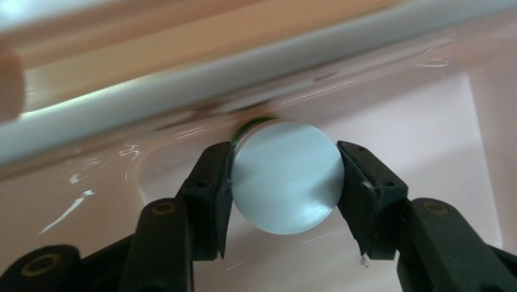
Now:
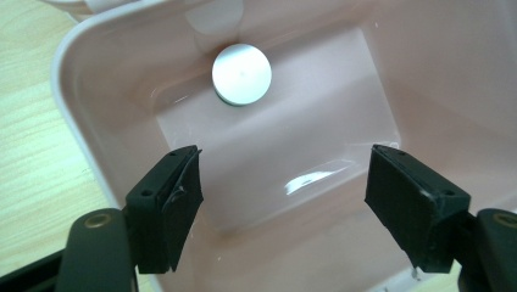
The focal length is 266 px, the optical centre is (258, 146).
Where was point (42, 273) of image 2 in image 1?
on the gripper
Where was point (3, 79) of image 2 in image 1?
out of view
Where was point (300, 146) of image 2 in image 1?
[352, 243]
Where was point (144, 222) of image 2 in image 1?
on the gripper
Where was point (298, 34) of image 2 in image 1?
[371, 76]
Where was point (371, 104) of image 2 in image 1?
[465, 188]
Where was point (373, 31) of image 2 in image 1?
[494, 81]
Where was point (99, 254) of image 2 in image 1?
on the gripper
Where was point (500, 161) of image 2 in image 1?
out of view
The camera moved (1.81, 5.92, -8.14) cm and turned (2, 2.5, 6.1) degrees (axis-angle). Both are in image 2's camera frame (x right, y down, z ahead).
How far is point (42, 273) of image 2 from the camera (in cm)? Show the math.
Match in image 1: it moves with the camera, so can't triangulate
Depth ≈ 5.5 cm
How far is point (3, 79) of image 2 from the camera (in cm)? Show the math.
Match in image 1: out of view, so can't triangulate
Depth ≈ 20.2 cm
